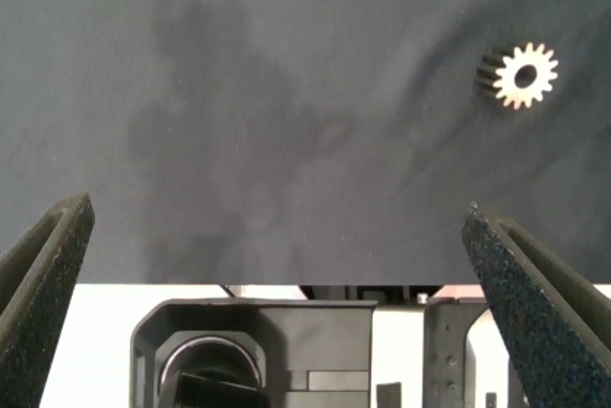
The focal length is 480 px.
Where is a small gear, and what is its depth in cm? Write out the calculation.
Position in the image: (516, 73)
Edge pixels: (511, 48), (524, 105)
Span in the image = √((524 − 511)² + (105 − 48)²) = 58 px
Real span ≈ 3.9 cm
Depth = focal length × real span ÷ span in the image = 480 × 3.9 ÷ 58 = 32.3 cm
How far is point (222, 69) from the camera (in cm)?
32.3
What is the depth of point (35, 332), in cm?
8.8
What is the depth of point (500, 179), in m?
0.364
